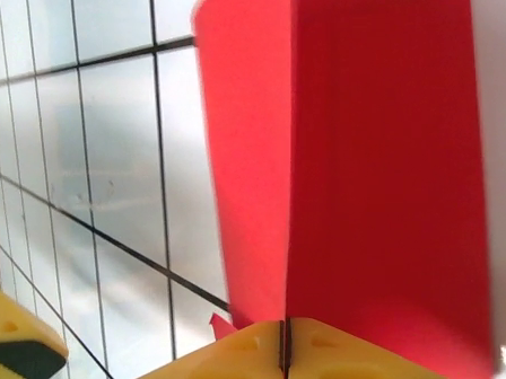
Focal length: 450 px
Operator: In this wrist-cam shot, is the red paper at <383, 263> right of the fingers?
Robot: yes
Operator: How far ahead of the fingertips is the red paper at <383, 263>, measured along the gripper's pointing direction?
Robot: 20 mm in the pointing direction.
